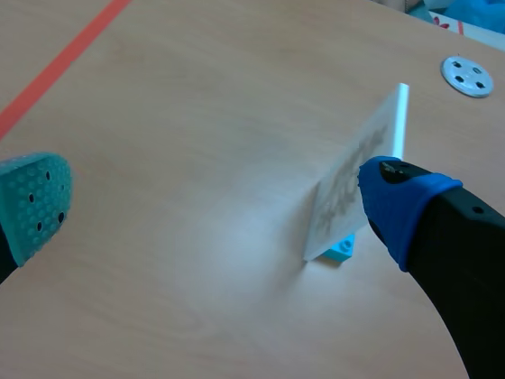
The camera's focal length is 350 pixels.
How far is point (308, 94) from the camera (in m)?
0.43
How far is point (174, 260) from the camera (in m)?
0.30
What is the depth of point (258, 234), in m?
0.33
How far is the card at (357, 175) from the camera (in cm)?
28.2
